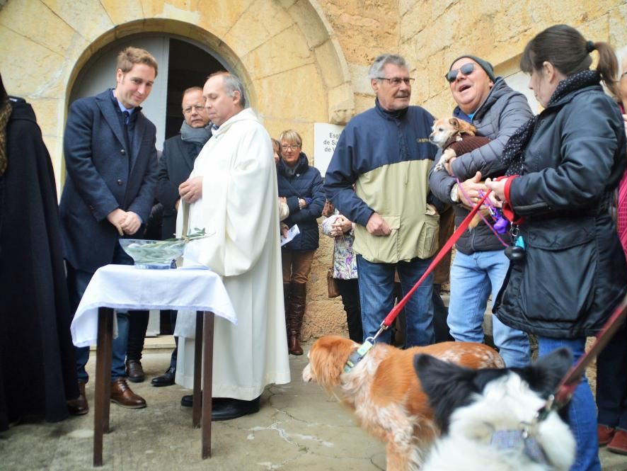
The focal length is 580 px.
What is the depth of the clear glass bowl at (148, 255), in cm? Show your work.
Opposite edges: (120, 244), (184, 245)
Actual span ≈ 35.4 cm
Apparent span = √((184 - 120)² + (245 - 244)²) = 64 px
Depth = focal length · actual span / apparent span = 580 · 35.4 / 64 = 320.8 cm
